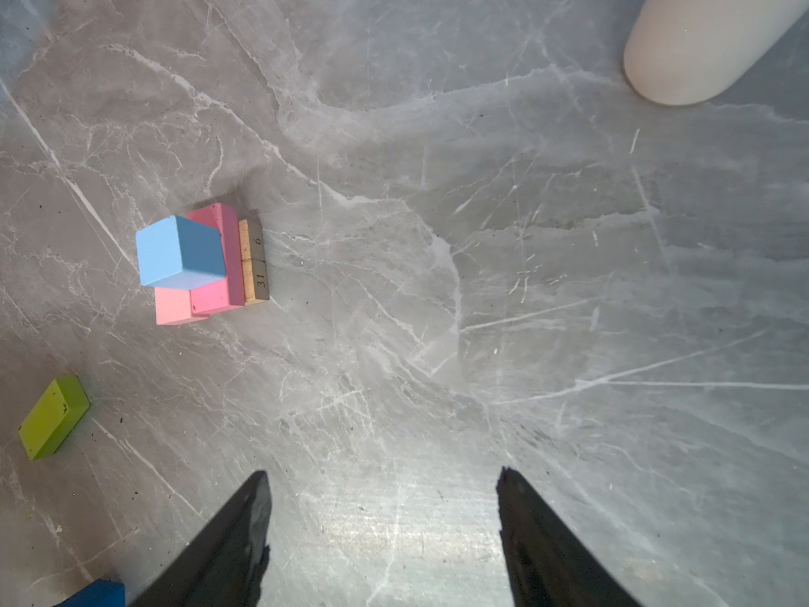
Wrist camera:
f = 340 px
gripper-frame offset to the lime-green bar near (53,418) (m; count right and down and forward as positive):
[-0.26, 0.11, 0.14]
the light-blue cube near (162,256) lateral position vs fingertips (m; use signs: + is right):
-0.11
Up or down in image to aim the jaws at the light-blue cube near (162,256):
up
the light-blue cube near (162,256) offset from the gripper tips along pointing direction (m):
0.11
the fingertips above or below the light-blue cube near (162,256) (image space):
below
